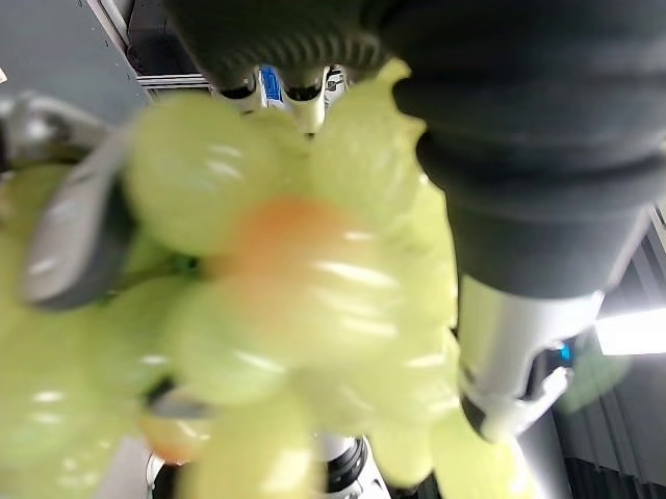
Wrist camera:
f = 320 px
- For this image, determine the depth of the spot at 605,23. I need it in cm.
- 4.0 centimeters.
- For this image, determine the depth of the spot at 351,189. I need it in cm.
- 7.7 centimeters.
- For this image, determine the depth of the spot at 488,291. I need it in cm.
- 6.5 centimeters.
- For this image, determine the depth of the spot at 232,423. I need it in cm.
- 7.7 centimeters.
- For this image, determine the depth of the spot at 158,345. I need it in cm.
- 7.0 centimeters.
